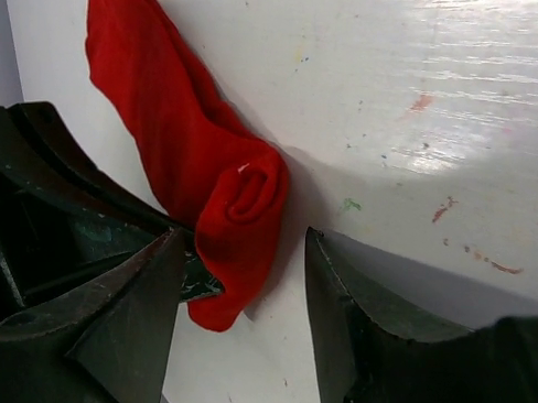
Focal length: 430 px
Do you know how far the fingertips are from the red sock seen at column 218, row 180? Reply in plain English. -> Estimated at 1.0 inches.
